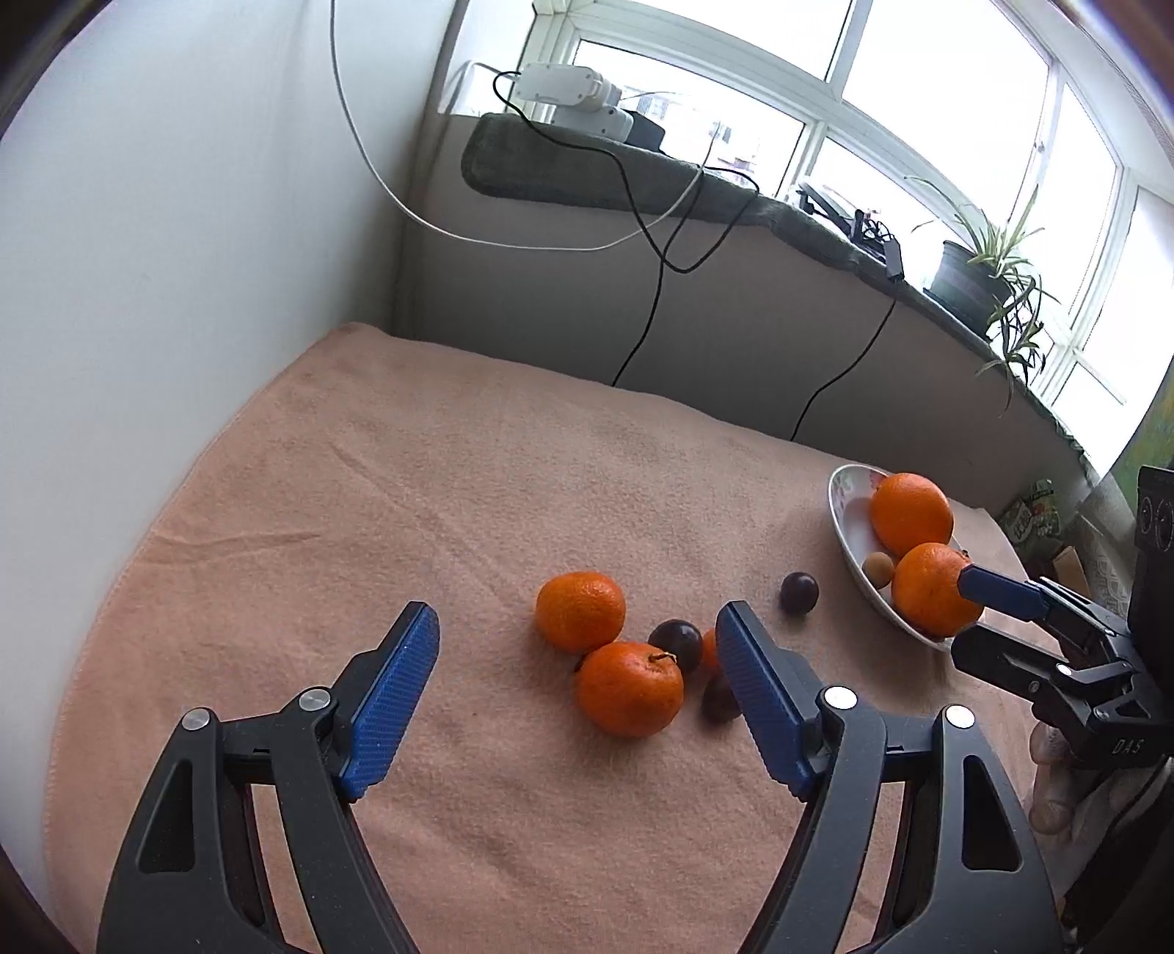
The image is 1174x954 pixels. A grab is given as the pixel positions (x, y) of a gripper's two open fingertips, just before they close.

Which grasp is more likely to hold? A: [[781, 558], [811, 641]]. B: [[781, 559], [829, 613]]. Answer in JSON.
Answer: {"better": "A", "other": "slips"}

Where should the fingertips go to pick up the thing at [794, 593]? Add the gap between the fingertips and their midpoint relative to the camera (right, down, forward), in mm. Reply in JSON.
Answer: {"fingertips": [[769, 569], [820, 625]], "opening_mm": 46, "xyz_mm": [126, 63, 236]}

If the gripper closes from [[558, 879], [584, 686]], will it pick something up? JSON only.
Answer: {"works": false, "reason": "finger_hits_object"}

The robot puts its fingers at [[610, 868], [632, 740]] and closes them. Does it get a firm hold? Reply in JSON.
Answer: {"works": false, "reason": "finger_hits_object"}

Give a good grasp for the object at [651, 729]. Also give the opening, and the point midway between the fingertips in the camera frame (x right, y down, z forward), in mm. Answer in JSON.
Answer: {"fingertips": [[567, 644], [678, 749]], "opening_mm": 63, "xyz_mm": [17, 84, 166]}

